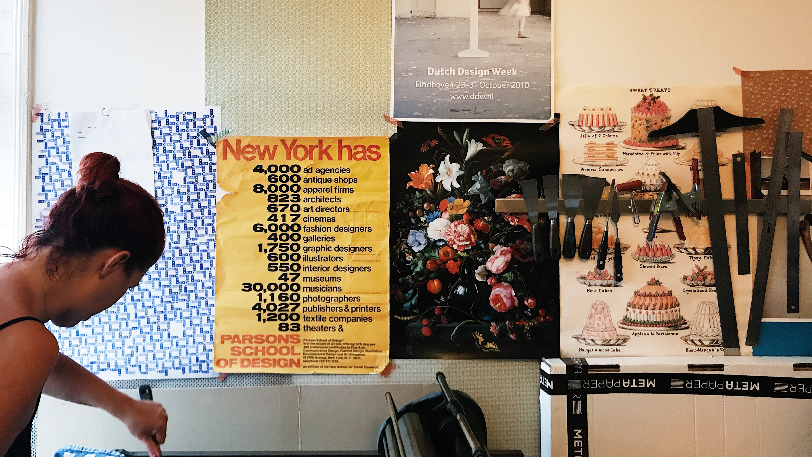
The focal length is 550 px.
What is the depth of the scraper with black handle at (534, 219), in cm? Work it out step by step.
Endpoints: (528, 179), (537, 262)
Real size ≈ 23.9 cm
Size in the image = √((537 − 528)² + (262 − 179)²) = 83 px
Distance = focal length × real size / size in the image = 550 × 23.9 / 83 = 158.4 cm
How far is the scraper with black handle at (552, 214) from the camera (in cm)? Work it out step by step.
Endpoints: (550, 175), (555, 259)
Real size ≈ 24.2 cm
Size in the image = √((555 − 550)² + (259 − 175)²) = 84 px
Distance = focal length × real size / size in the image = 550 × 24.2 / 84 = 158.5 cm
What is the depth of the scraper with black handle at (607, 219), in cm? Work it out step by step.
Endpoints: (614, 180), (599, 270)
Real size ≈ 26.4 cm
Size in the image = √((614 − 599)² + (270 − 180)²) = 91 px
Distance = focal length × real size / size in the image = 550 × 26.4 / 91 = 159.6 cm
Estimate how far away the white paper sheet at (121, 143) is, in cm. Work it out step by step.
Endpoints: (148, 109), (148, 192)
Real size ≈ 24.2 cm
Size in the image = 192 − 109 = 83 px
Distance = focal length × real size / size in the image = 550 × 24.2 / 83 = 160.4 cm
